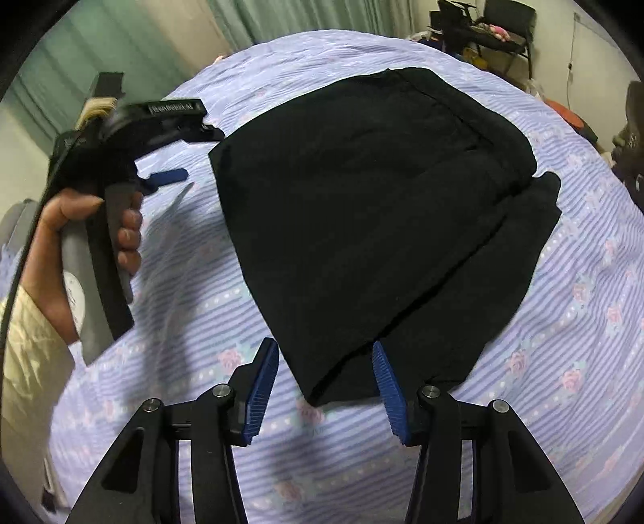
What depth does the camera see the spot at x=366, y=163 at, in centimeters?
17.5 cm
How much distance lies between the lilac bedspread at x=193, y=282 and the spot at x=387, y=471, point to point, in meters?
0.187 m
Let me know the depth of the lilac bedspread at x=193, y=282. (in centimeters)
17.9 cm
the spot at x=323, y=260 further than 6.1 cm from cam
yes
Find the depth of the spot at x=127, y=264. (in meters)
0.118 m
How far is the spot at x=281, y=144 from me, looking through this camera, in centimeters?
19.7 cm
